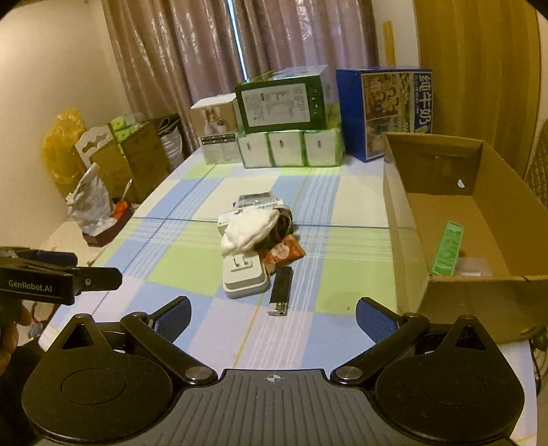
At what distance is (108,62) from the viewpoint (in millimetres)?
1386

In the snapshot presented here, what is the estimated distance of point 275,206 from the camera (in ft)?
1.541

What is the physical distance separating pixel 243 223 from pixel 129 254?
11.01 inches

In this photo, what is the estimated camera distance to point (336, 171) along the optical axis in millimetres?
581

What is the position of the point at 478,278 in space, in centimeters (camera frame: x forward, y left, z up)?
(15.8, -16.6, -3.3)

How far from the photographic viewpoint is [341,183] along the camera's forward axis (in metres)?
0.542

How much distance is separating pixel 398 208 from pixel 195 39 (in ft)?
5.555

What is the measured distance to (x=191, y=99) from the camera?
1.539 m

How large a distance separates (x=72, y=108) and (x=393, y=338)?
6.282 feet

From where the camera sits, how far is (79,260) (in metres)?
0.993

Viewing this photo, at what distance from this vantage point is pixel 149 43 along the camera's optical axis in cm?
128.2

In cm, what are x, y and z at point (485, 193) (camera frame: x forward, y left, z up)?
(36.5, -41.0, 8.6)

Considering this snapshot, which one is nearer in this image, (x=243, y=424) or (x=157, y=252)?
(x=243, y=424)

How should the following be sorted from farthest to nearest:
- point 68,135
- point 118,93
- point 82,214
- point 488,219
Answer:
1. point 118,93
2. point 68,135
3. point 82,214
4. point 488,219

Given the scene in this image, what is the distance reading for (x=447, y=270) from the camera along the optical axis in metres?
0.253

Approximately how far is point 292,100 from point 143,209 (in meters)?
0.464

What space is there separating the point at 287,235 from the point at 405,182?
0.266m

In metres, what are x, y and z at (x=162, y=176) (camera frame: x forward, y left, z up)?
(1.468, 0.690, 0.385)

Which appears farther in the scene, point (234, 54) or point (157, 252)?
point (234, 54)

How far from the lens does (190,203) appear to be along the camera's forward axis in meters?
0.593

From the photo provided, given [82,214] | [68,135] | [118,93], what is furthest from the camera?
[118,93]

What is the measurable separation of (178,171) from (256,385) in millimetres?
791

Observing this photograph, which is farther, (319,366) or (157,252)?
(157,252)
